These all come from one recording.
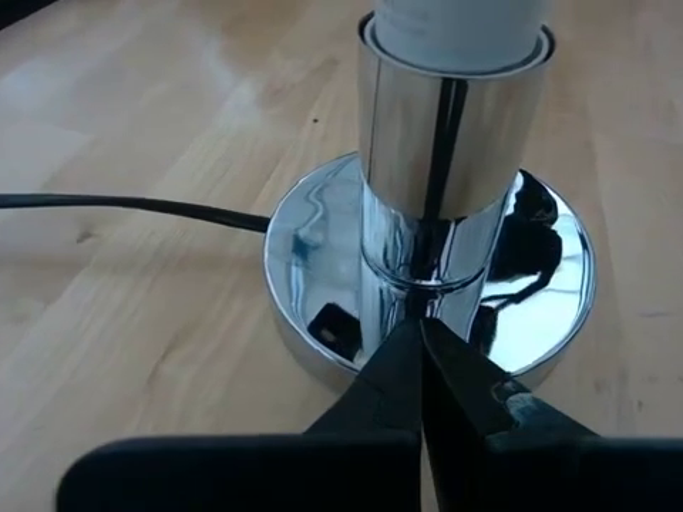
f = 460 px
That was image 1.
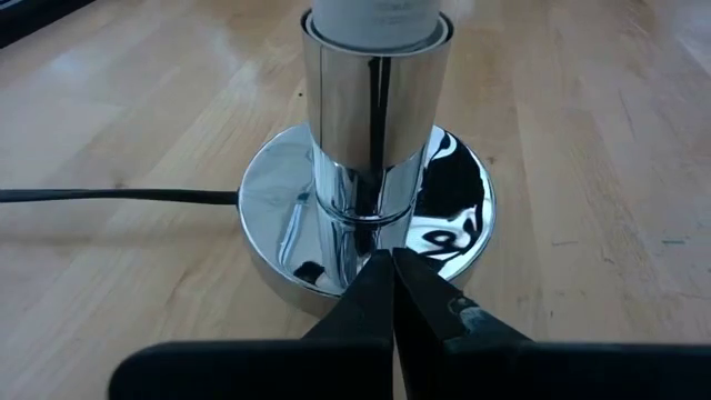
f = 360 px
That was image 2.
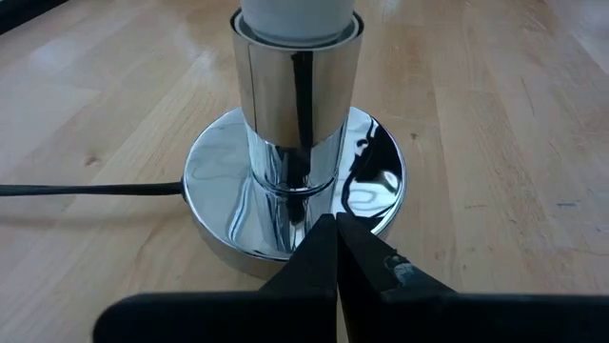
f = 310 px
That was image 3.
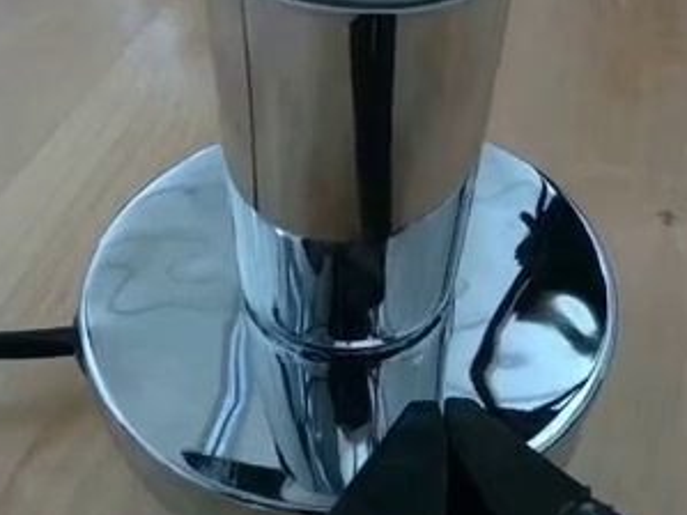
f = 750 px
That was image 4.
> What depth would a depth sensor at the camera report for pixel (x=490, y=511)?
72 mm.
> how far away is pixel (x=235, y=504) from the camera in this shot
105 mm.
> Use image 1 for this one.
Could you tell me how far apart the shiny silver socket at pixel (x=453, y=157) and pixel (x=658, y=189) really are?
145 mm.
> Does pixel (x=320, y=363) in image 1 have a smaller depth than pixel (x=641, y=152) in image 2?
Yes.
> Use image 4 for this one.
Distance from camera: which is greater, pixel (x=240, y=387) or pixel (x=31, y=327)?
Pixel (x=31, y=327).
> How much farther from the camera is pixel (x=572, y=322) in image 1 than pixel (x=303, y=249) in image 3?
48 mm.
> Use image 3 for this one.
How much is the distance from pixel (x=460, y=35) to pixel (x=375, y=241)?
269 mm.
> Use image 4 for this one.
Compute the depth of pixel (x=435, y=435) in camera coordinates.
89 mm.
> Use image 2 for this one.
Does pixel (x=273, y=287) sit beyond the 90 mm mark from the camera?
Yes.
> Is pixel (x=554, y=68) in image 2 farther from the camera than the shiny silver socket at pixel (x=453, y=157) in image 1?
Yes.
